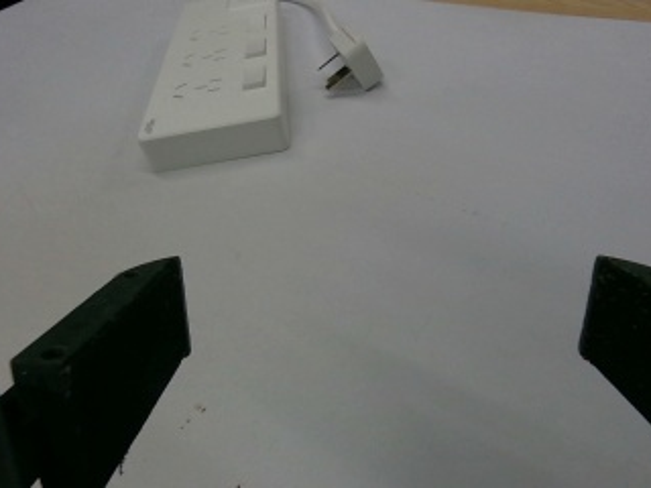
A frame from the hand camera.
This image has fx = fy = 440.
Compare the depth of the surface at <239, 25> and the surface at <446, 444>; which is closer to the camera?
surface at <446, 444>
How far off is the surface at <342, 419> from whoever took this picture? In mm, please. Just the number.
159
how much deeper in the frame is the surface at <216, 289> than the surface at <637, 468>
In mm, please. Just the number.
75
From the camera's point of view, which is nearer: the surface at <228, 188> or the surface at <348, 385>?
surface at <348, 385>
